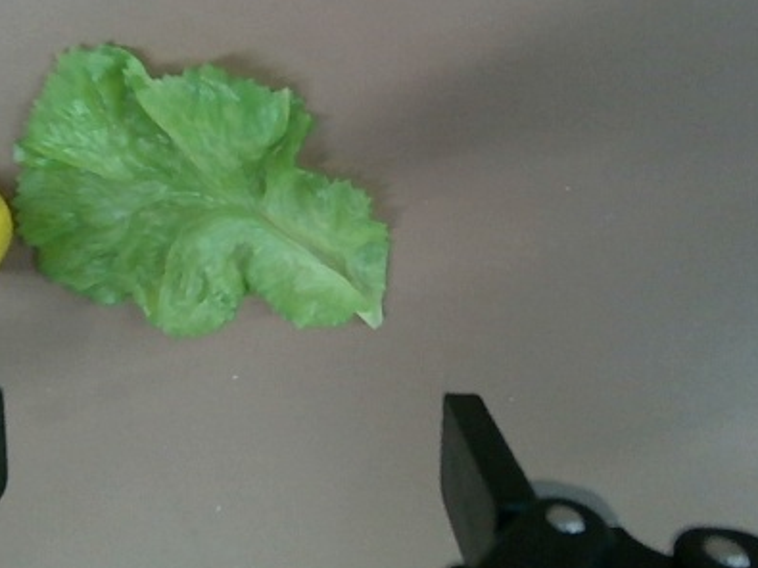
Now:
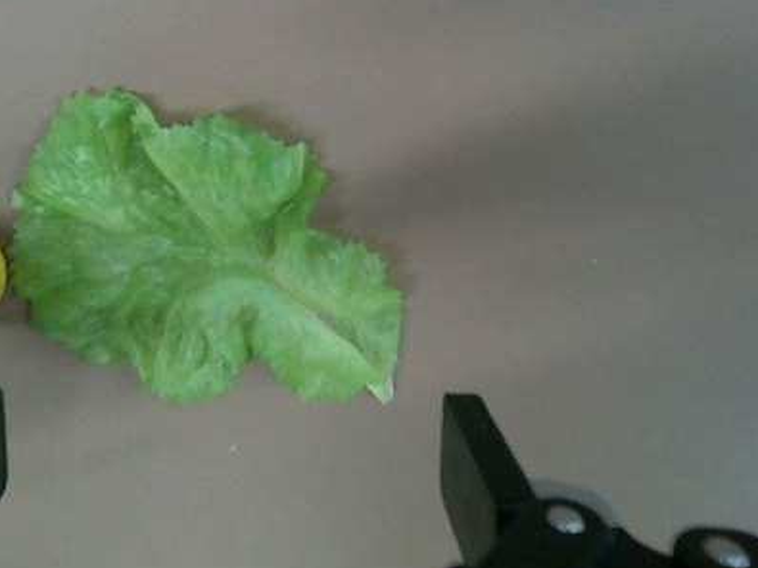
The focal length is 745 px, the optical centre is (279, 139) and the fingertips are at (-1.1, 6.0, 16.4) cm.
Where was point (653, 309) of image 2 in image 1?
[624, 231]
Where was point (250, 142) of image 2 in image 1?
[237, 89]
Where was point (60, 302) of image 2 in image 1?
[65, 248]
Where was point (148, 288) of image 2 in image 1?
[148, 232]
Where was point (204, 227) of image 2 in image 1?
[198, 171]
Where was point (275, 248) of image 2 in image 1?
[266, 188]
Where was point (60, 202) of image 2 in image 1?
[60, 154]
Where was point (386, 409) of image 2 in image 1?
[377, 334]
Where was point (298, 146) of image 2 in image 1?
[283, 91]
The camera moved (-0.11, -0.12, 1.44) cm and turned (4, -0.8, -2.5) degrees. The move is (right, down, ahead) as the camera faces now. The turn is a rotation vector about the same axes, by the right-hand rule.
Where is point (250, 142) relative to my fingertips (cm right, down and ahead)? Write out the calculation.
Match in image 1: (237, 89)
Lens distortion: small
With the camera's turn undone = (237, 89) rotated by (-4, 0.8, 2.5) degrees = (249, 140)
Disparity in y = 140 - 142 = -2 px, too small to triangulate
Estimated depth ≈ 25.9 cm
Right of the camera = (x - centre x) · depth / focal length = (250 - 279) · 25.9 / 745 = -1.0 cm
Down from the camera = (y - centre y) · depth / focal length = (142 - 139) · 25.9 / 745 = 0.1 cm
Offset = (right, down, depth) - fingertips = (-1.0, 0.1, 25.9) - (-1.1, 6.0, 16.4) = (0.1, -5.9, 9.5) cm
Is that point where the fingertips would close? no
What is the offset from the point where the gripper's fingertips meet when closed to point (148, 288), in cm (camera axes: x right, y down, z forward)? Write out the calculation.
Match in image 1: (148, 232)
Lens distortion: small
With the camera's turn undone = (148, 232) rotated by (-4, 0.8, 2.5) degrees = (152, 279)
Disparity in y = 279 - 288 = -9 px, too small to triangulate
Estimated depth ≈ 28.5 cm
Right of the camera = (x - centre x) · depth / focal length = (148 - 279) · 28.5 / 745 = -5.0 cm
Down from the camera = (y - centre y) · depth / focal length = (288 - 139) · 28.5 / 745 = 5.7 cm
Offset = (right, down, depth) - fingertips = (-5.0, 5.7, 28.5) - (-1.1, 6.0, 16.4) = (-3.9, -0.3, 12.1) cm
Is that point where the fingertips would close? no
